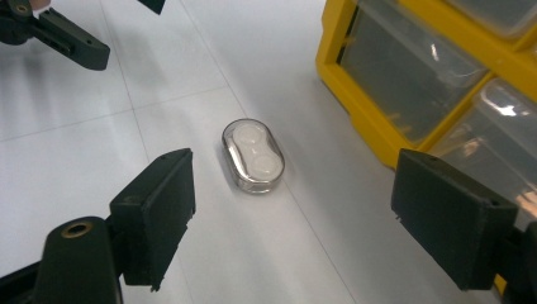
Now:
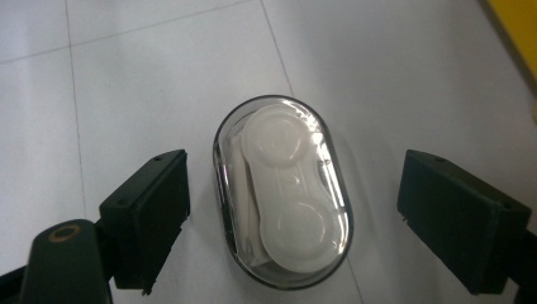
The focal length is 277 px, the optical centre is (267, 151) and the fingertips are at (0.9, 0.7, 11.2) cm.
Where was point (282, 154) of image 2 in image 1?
[251, 140]
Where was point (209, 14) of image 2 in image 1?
[205, 93]
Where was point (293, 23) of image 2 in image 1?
[246, 95]
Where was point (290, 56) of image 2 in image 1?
[247, 108]
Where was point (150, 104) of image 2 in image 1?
[181, 132]
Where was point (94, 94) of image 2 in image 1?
[150, 130]
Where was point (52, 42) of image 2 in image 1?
[123, 107]
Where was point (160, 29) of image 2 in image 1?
[181, 100]
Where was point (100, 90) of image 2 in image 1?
[153, 128]
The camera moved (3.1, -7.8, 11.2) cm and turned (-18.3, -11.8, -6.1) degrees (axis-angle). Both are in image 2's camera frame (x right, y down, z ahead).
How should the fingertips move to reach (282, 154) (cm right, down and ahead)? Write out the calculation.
Same point in image 1: (251, 140)
Lens distortion: small
With the camera's turn undone = (251, 140) rotated by (18.3, 11.8, 6.1) degrees = (316, 48)
Shift in y = 48 - 154 = -106 px
Pixels from centre = 48 - 151 = -103 px
Depth = (focal length * move down - pixels from centre * move ahead) / shift = (277 * (-7.8) - (-103) * 11.2) / (-106) = (-2160.6 - (-1153.6)) / (-106) = -1007 / (-106) = 9.5 cm
Right of the camera = (x - centre x) * depth / focal length = (282 - 267) * 9.5 / 277 = 0.5 cm
Down from the camera = (y - centre y) * depth / focal length = (154 - 151) * 9.5 / 277 = 0.1 cm
From the fingertips = (right, down, depth) - fingertips = (0.5, 0.1, 9.5) - (0.9, 0.7, 11.2) = (-0.4, -0.6, -1.7) cm
If I closed now, would that point be between the fingertips? maybe
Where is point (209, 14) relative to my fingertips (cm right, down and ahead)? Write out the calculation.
Same point in image 1: (205, 93)
Lens distortion: small
With the camera's turn undone = (205, 93) rotated by (18.3, 11.8, 6.1) degrees = (271, -11)
Shift in x = 271 - 209 = 62 px
Pixels from centre = 271 - 267 = 4 px
Depth = (focal length * move right - pixels from centre * move ahead) / shift = (277 * 3.1 - 4 * 11.2) / 62 = (858.7 - 44.8) / 62 = 813.9 / 62 = 13.1 cm
Right of the camera = (x - centre x) * depth / focal length = (209 - 267) * 13.1 / 277 = -2.7 cm
Down from the camera = (y - centre y) * depth / focal length = (14 - 151) * 13.1 / 277 = -6.5 cm
From the fingertips = (right, down, depth) - fingertips = (-2.7, -6.5, 13.1) - (0.9, 0.7, 11.2) = (-3.6, -7.2, 1.9) cm
If I closed now, would that point be between the fingertips? no
